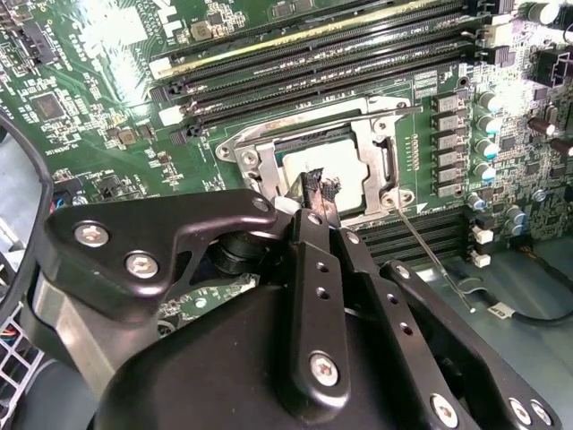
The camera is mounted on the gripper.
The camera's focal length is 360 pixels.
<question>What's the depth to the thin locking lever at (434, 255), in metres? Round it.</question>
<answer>Somewhere near 0.23 m.</answer>
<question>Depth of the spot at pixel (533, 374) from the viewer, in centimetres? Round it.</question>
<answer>I'd estimate 18 cm.</answer>
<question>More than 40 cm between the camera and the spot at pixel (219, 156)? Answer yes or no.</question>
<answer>No</answer>
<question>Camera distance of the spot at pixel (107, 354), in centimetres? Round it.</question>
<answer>6 cm from the camera.</answer>
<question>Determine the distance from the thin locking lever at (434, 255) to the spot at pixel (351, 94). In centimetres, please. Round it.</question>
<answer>~12 cm</answer>
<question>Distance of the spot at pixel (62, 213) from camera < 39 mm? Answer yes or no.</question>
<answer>No</answer>
